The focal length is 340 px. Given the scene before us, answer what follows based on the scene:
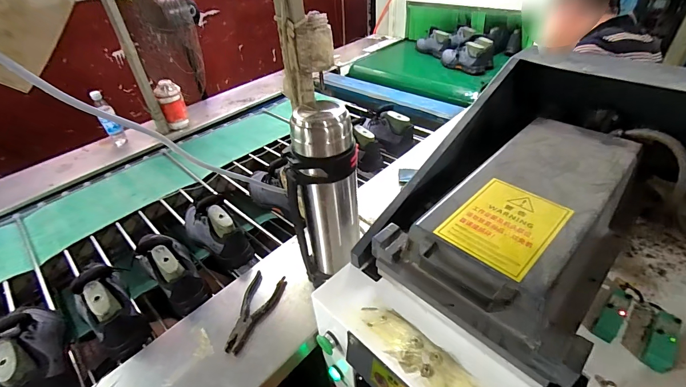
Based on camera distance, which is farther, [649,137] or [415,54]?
[415,54]

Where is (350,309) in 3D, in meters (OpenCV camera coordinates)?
(0.013, 0.189, 0.550)

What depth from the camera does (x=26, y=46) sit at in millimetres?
329

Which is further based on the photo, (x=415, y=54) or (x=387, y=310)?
(x=415, y=54)

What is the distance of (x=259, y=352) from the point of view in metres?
0.66

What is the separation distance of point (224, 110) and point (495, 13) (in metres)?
1.73

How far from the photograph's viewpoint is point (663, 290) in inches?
21.42

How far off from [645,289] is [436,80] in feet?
6.07

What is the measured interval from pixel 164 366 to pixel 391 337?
18.47 inches

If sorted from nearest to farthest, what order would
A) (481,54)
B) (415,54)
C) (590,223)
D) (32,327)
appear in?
(590,223), (32,327), (481,54), (415,54)

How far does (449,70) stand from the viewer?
80.68 inches

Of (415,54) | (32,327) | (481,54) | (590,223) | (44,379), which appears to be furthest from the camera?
(415,54)

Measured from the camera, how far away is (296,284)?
2.544ft

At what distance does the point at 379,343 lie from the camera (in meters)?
0.50

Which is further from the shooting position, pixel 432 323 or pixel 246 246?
pixel 246 246

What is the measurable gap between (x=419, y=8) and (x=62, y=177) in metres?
2.35

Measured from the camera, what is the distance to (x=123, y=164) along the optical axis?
1.40 m

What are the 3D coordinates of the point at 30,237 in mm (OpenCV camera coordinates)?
(-1000, 142, 1076)

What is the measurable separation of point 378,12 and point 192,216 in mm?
2297

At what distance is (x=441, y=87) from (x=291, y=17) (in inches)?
70.20

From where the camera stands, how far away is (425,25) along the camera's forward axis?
8.081 feet

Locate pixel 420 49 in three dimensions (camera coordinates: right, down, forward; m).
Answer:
(0.522, -0.968, 2.268)

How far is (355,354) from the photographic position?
548 mm
